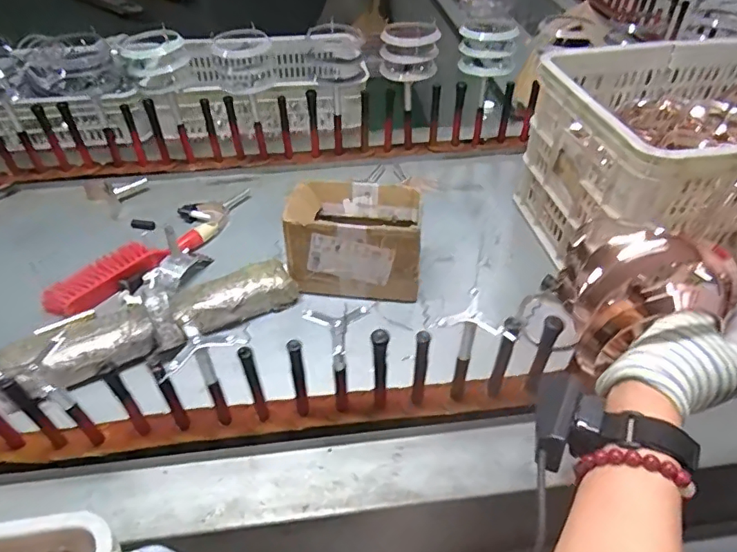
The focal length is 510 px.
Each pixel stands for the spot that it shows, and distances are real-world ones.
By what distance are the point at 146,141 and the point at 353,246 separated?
702 millimetres

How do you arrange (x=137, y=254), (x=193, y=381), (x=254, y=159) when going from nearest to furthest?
(x=193, y=381), (x=137, y=254), (x=254, y=159)

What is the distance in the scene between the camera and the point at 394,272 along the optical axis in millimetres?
787

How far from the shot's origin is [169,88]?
1022 mm

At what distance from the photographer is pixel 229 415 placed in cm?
65.1

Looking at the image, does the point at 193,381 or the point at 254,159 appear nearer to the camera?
the point at 193,381

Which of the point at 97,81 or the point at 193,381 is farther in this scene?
the point at 97,81

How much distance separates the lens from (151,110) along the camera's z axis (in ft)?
3.371

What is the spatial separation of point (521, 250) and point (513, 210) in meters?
0.123

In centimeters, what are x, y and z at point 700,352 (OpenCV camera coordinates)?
(24.6, 5.7, 38.1)

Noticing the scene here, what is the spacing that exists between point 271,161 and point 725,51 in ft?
2.858

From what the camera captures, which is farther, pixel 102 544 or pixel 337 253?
pixel 337 253

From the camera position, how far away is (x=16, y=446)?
24.88 inches

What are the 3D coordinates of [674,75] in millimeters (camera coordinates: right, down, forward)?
(548, -359, 919)

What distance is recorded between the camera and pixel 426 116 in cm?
108.5

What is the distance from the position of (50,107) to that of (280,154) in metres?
0.489

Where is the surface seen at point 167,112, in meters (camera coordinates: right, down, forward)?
(-0.427, -0.347, 1.090)

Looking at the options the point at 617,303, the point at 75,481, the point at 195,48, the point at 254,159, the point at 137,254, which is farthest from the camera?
the point at 254,159

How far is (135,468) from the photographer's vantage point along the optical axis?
62.3 cm

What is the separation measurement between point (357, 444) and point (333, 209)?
0.378 m

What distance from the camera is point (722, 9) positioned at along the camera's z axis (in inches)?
49.86

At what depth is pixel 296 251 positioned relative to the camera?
78.3cm

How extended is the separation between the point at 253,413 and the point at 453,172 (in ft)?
2.205
